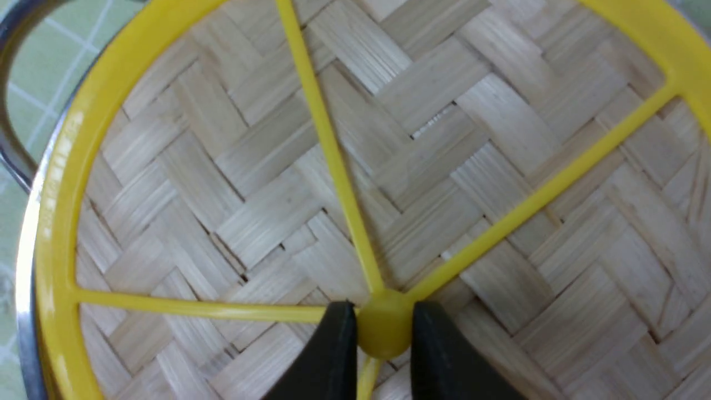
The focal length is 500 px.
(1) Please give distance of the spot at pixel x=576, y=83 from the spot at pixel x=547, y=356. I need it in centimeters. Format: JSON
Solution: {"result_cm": 7.2}
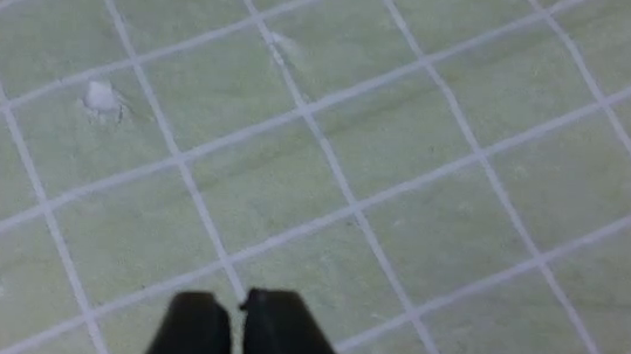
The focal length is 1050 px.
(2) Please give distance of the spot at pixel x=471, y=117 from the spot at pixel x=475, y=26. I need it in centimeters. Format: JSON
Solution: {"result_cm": 3.6}
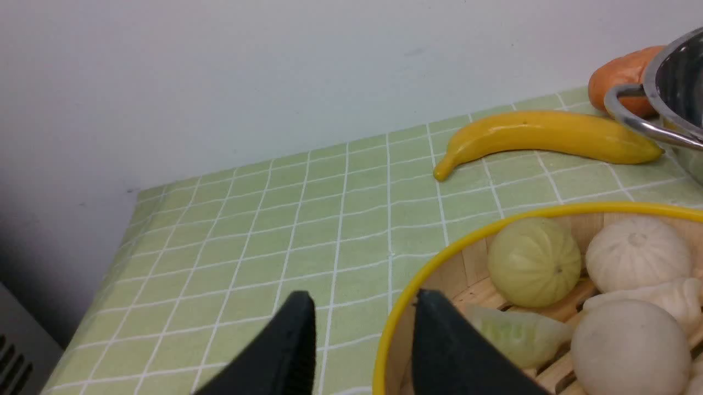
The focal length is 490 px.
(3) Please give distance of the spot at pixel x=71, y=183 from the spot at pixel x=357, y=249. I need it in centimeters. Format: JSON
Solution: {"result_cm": 41.2}
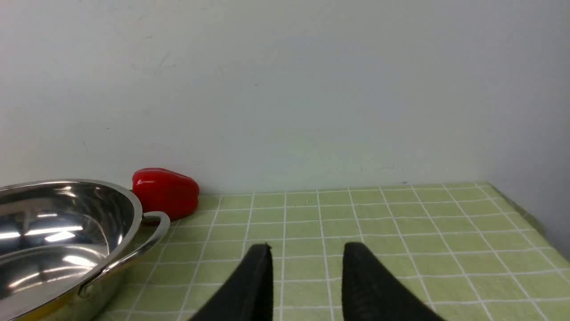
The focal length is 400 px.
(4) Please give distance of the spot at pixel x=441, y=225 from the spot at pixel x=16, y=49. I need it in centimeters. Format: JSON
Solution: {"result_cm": 55.7}
